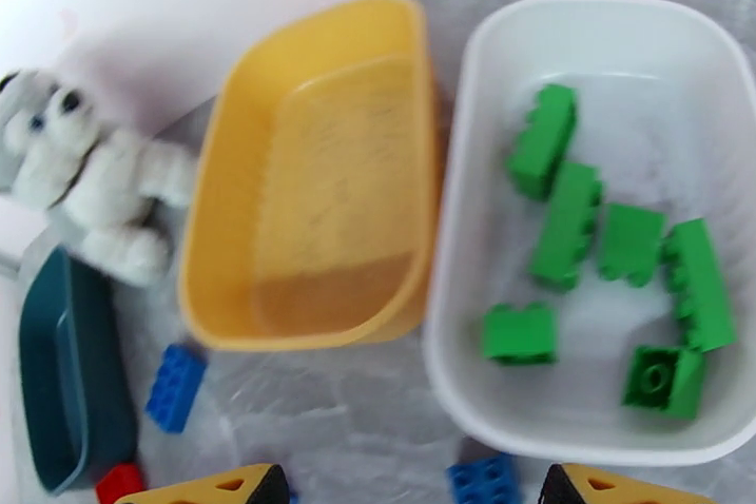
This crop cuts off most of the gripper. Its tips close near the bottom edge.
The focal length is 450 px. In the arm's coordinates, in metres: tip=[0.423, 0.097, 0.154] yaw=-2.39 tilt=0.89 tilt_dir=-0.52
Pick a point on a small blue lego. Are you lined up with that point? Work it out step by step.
Small blue lego: pixel (484, 487)
Going straight down, the gripper lands at: (505, 452)
Error right in the picture ≈ -0.011 m
Error up in the picture ≈ -0.017 m
Picture right, in the arm's axes = (cos(yaw), sin(yaw)) = (cos(-2.39), sin(-2.39)) = (-0.731, -0.683)
Picture up, in the arm's axes = (-sin(yaw), cos(yaw)) = (0.683, -0.731)
Move = error right × picture right + error up × picture up = -0.011 × (-0.731, -0.683) + (-0.017) × (0.683, -0.731) = (-0.004, 0.020) m
New position = tip + move = (0.423, 0.097) + (-0.004, 0.020) = (0.419, 0.117) m
Length of the move = √((-0.004)² + 0.020²) = 0.02040 m
Lined up (within 0.02 m)? 0.02040 ≥ 0.02, so no
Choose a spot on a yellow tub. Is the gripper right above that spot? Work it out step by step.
Yellow tub: pixel (306, 177)
Going straight down, the gripper lands at: (505, 452)
Error right in the picture ≈ -0.132 m
Error up in the picture ≈ 0.188 m
Picture right, in the arm's axes = (cos(yaw), sin(yaw)) = (cos(-2.39), sin(-2.39)) = (-0.731, -0.683)
Picture up, in the arm's axes = (-sin(yaw), cos(yaw)) = (0.683, -0.731)
Move = error right × picture right + error up × picture up = -0.132 × (-0.731, -0.683) + 0.188 × (0.683, -0.731) = (0.225, -0.047) m
New position = tip + move = (0.423, 0.097) + (0.225, -0.047) = (0.648, 0.050) m
Length of the move = √(0.225² + (-0.047)²) = 0.230 m
Lined up (within 0.02 m)? 0.230 ≥ 0.02, so no
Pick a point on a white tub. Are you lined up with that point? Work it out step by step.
White tub: pixel (447, 262)
Going straight down, the gripper lands at: (505, 452)
Error right in the picture ≈ -0.013 m
Error up in the picture ≈ 0.084 m
Picture right, in the arm's axes = (cos(yaw), sin(yaw)) = (cos(-2.39), sin(-2.39)) = (-0.731, -0.683)
Picture up, in the arm's axes = (-sin(yaw), cos(yaw)) = (0.683, -0.731)
Move = error right × picture right + error up × picture up = -0.013 × (-0.731, -0.683) + 0.084 × (0.683, -0.731) = (0.067, -0.053) m
New position = tip + move = (0.423, 0.097) + (0.067, -0.053) = (0.490, 0.044) m
Length of the move = √(0.067² + (-0.053)²) = 0.085 m
Lined up (within 0.02 m)? 0.085 ≥ 0.02, so no
